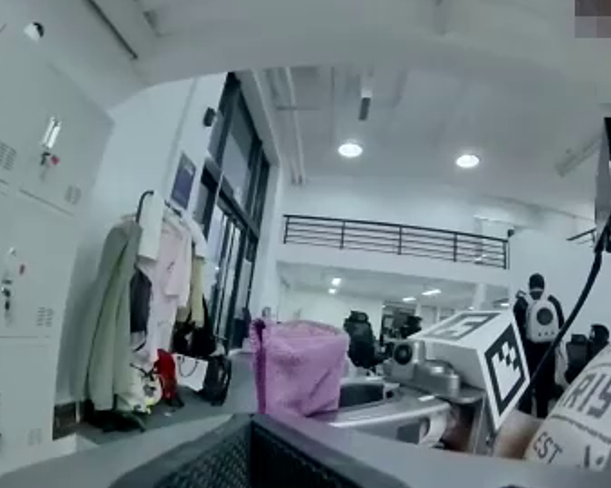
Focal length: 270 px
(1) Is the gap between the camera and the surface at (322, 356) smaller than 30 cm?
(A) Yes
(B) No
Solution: A
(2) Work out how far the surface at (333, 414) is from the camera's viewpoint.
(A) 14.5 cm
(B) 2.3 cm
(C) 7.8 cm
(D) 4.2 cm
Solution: A
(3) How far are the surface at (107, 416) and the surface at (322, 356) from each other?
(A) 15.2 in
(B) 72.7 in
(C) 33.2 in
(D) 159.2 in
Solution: B
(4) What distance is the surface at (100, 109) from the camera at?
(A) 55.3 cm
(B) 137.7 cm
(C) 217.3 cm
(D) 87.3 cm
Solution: D
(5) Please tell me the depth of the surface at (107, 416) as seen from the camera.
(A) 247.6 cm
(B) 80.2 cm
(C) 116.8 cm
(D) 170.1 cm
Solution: C
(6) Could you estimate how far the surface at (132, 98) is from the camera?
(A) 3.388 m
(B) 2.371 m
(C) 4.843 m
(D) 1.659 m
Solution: D
